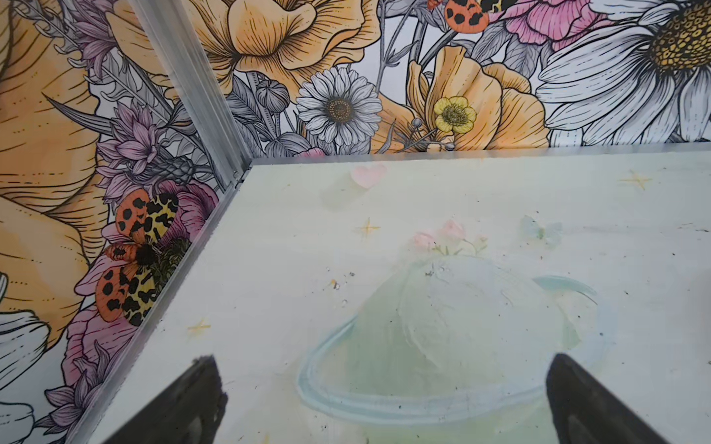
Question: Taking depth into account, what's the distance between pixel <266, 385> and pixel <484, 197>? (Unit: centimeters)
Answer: Pixel <266, 385> and pixel <484, 197> are 30.0 centimeters apart.

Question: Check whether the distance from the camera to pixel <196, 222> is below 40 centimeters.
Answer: no

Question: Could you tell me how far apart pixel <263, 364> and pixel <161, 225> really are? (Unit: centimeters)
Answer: The estimated distance from pixel <161, 225> to pixel <263, 364> is 24.3 centimeters.

